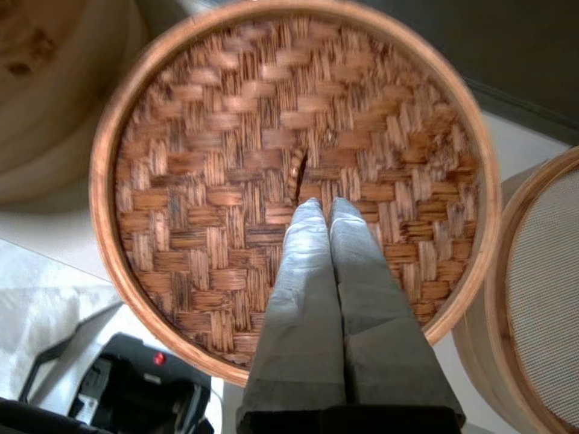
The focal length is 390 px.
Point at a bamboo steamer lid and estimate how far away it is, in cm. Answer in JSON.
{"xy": [291, 103], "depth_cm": 26.8}
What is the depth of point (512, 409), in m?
0.292
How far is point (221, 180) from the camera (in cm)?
25.5
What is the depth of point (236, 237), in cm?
25.0
